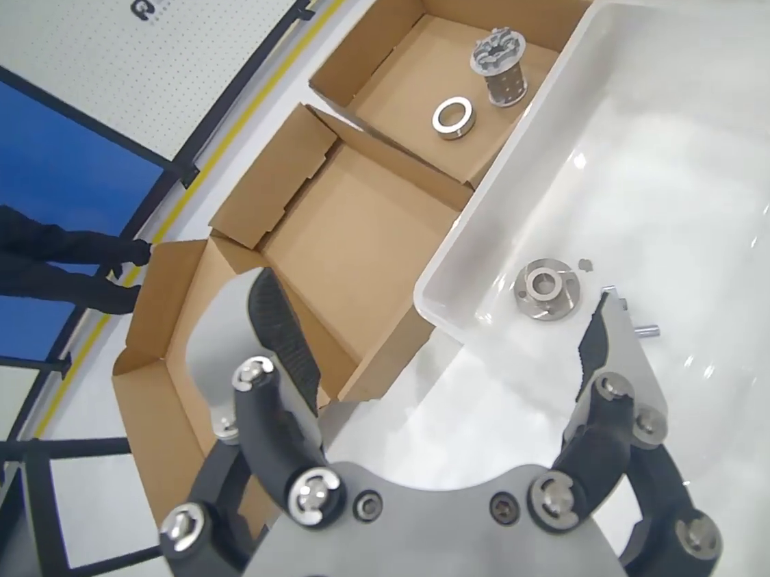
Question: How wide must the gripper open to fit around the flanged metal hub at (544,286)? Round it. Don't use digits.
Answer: six centimetres

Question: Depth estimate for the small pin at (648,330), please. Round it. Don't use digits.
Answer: twenty-five centimetres

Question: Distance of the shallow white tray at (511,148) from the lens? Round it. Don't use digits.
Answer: twenty-five centimetres

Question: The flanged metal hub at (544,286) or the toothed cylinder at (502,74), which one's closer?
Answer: the flanged metal hub

